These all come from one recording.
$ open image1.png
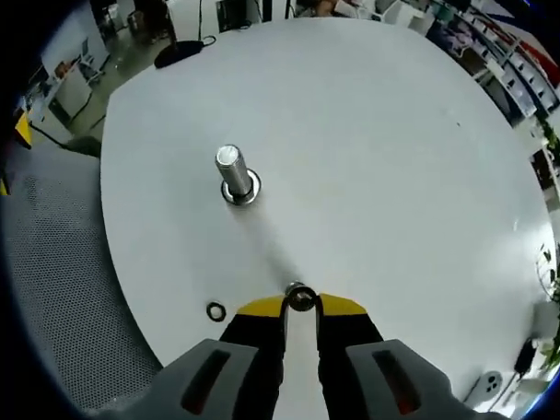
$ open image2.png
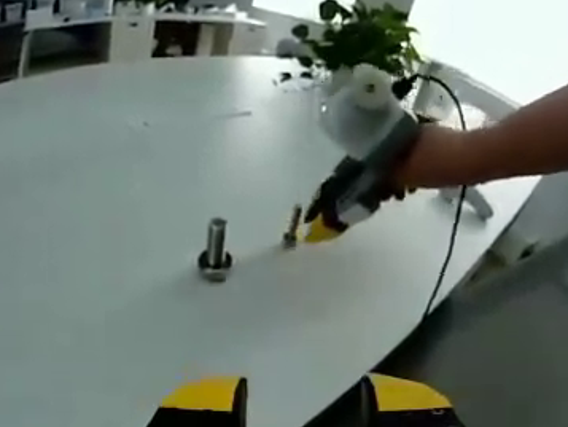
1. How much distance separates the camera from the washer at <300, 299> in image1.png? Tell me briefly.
4.5 inches.
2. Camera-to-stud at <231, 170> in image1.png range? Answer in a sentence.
It's 5.1 inches away.
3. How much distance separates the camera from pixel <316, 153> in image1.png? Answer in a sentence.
Pixel <316, 153> in image1.png sits about 8.0 inches away.
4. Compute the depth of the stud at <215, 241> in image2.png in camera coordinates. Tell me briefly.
12.9 inches or so.
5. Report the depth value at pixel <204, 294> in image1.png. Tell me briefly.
6.3 inches.
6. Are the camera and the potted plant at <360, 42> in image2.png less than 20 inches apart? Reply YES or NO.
NO.
